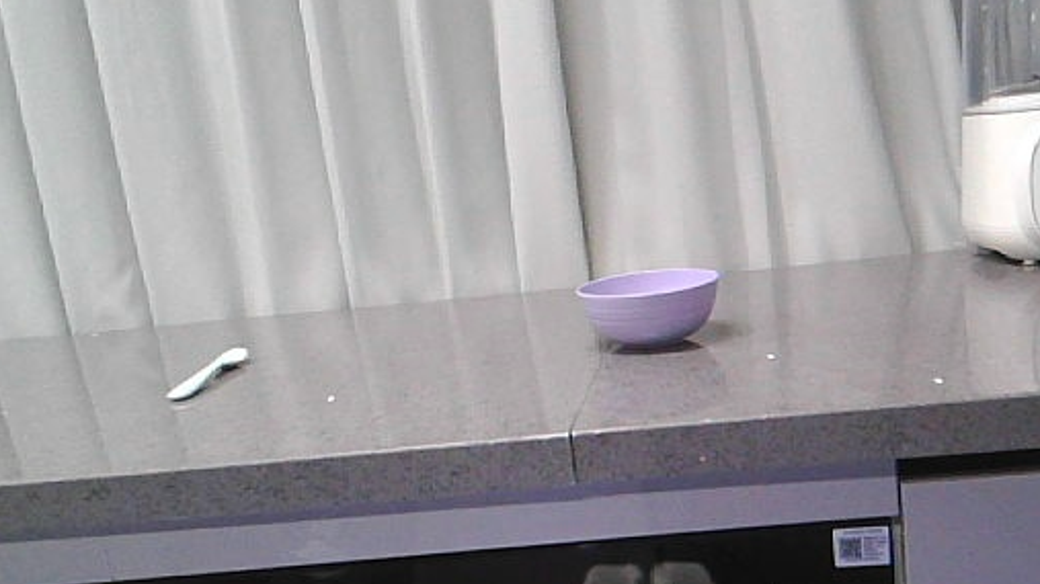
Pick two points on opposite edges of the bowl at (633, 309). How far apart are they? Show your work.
Physical span: about 11.6 cm
Endpoints: (587, 314), (712, 303)
Apparent span = sqrt((712 - 587)^2 + (314 - 303)^2) = 125 px
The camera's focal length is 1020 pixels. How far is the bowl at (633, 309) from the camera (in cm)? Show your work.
Depth = focal length * physical span / apparent span = 1020 * 11.6 / 125 = 94.7 cm
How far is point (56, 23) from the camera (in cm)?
131.6
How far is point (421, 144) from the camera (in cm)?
132.7
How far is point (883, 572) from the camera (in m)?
0.761
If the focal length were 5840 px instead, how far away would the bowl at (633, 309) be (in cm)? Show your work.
Depth = focal length * physical span / apparent span = 5840 * 11.6 / 125 = 542.0 cm
